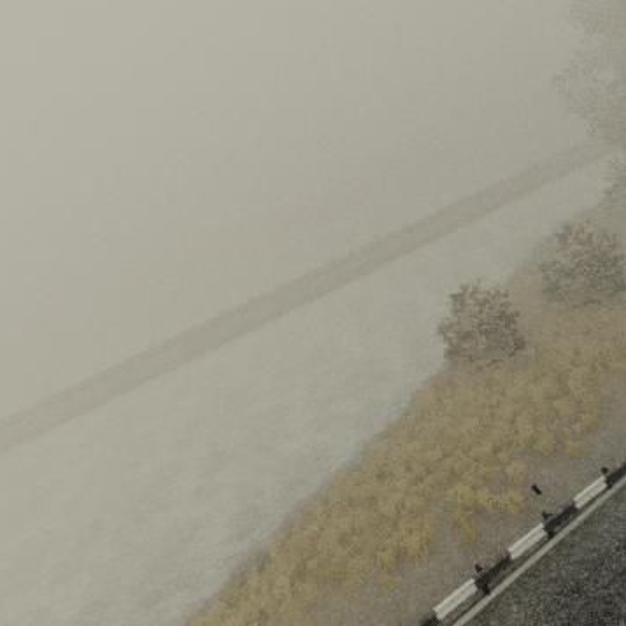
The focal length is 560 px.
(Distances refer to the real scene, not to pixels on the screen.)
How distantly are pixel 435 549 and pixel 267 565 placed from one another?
4.91 meters

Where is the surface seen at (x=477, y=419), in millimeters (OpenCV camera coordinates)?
(5232, 3363, 17548)

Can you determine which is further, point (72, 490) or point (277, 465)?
point (72, 490)

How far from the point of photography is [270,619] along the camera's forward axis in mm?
14063

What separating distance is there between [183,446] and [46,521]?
20.5 ft

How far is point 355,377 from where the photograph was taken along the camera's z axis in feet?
85.1

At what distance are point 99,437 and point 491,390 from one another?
895 inches

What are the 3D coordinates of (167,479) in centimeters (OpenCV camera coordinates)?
(-597, 690, 2405)

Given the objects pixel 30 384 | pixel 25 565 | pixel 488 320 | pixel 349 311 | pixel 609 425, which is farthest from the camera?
pixel 30 384

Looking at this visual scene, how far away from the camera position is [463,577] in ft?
41.8

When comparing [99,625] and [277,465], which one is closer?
[99,625]

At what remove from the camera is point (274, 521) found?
59.2 ft

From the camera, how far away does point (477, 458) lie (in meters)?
16.3

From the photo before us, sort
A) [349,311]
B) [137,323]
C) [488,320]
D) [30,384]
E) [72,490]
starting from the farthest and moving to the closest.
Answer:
[137,323]
[30,384]
[349,311]
[72,490]
[488,320]

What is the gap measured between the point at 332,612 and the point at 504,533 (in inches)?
175

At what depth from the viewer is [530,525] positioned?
13.3 meters

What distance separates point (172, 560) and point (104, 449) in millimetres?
13265

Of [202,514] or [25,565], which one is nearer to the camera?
[202,514]
